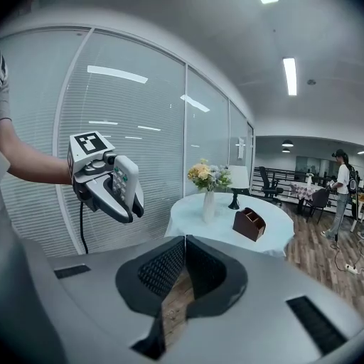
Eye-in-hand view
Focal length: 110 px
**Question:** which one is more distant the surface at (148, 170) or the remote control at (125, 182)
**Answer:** The surface at (148, 170) is further.

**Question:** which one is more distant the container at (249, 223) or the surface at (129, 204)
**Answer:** The container at (249, 223) is further.

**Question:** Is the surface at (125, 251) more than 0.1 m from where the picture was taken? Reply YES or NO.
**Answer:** NO

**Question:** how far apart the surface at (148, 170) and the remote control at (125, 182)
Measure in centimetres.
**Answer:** I get 80.4 cm.

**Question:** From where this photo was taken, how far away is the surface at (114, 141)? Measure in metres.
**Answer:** The depth is 0.699 m.

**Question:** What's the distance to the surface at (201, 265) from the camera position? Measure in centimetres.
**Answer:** Approximately 7.5 cm.

